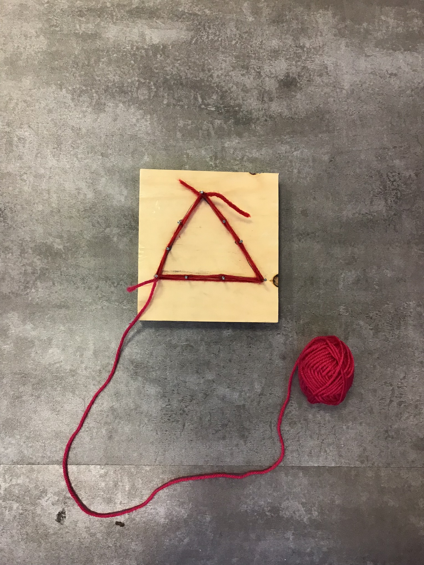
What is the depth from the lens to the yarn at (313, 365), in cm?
45.7
